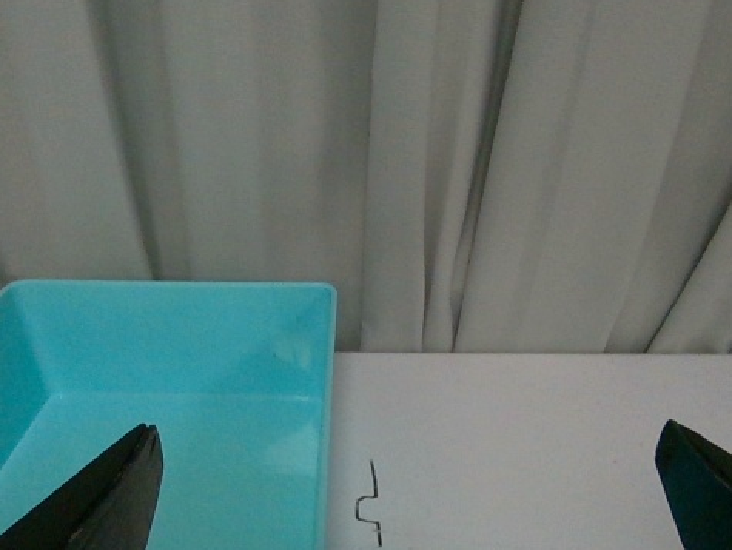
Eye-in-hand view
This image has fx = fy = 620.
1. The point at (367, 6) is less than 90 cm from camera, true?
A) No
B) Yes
B
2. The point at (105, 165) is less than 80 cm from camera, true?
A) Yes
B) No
A
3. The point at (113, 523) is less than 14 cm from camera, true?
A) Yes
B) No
A
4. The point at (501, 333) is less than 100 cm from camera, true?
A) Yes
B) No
A
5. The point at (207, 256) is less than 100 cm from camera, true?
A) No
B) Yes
B
